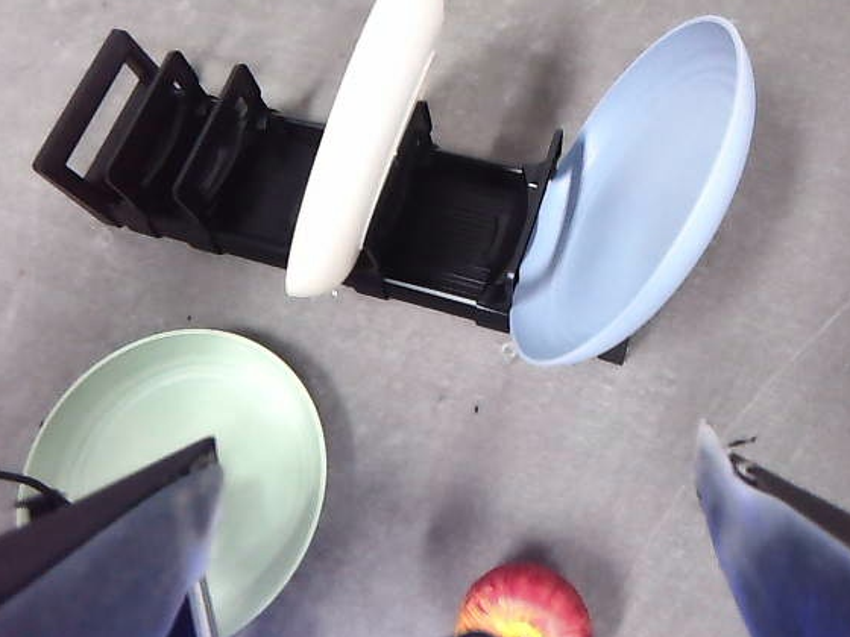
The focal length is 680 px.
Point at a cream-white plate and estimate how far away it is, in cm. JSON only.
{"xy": [366, 123], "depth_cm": 30.1}
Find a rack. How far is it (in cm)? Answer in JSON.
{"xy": [198, 163], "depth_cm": 44.6}
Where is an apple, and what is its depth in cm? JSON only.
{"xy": [525, 608], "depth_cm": 33.7}
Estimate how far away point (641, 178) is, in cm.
37.0
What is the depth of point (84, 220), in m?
0.52
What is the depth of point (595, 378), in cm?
43.6
